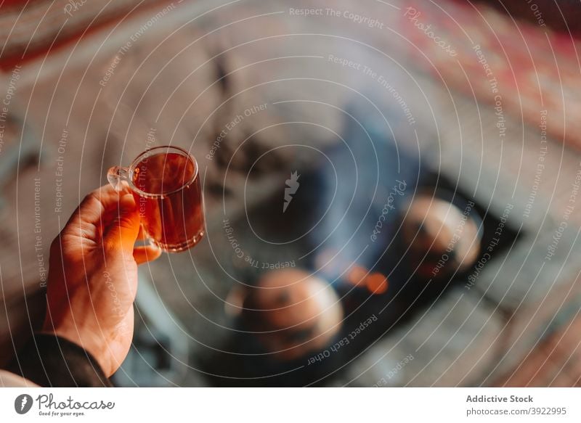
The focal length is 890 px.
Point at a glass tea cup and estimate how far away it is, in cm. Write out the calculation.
Location: (165, 196)
Endpoints: (145, 151), (189, 247)
Apparent size = sqrt((189 - 145)**2 + (247 - 151)**2) = 106 px
True size ~ 8.0 cm
Depth = focal length * true size / apparent size = 890 * 8.0 / 106 = 67.2 cm
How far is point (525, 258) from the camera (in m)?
0.692
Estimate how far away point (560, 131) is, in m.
0.702
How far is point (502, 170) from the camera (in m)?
0.702
